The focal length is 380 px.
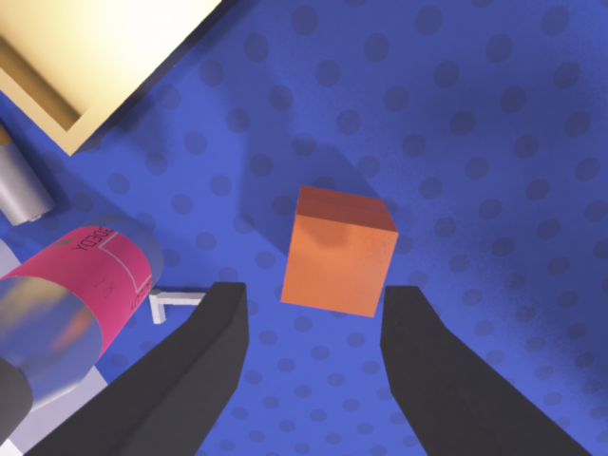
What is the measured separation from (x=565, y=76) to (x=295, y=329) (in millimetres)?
162

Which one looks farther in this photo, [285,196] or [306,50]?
[285,196]

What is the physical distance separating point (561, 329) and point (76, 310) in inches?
8.55

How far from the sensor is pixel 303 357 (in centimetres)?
20.5

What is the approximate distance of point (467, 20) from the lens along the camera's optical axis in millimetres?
141

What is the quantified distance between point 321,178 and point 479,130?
0.068 meters

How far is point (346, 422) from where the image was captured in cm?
22.3

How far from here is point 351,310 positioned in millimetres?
148

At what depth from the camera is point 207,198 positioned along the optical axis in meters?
0.171

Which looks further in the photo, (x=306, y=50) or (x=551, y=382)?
(x=551, y=382)

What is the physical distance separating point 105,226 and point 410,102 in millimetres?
138

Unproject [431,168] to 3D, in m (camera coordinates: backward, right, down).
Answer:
(-0.163, 0.055, -0.025)

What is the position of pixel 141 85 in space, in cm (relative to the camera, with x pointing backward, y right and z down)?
(-14.1, -6.0, -5.3)

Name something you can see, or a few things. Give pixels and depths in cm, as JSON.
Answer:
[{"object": "bottle", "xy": [69, 310], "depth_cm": 12.1}, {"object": "block", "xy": [338, 252], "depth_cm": 13.9}, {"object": "hex key", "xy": [170, 298], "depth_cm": 18.6}]

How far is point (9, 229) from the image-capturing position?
181 millimetres

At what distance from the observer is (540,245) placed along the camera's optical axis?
17.5 centimetres

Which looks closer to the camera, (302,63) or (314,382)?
(302,63)

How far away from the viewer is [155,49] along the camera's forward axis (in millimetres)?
133
